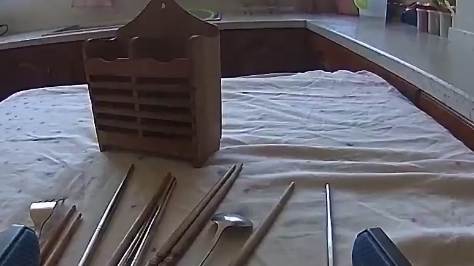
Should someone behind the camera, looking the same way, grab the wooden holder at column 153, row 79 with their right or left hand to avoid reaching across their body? left
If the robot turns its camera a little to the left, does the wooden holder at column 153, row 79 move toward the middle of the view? yes
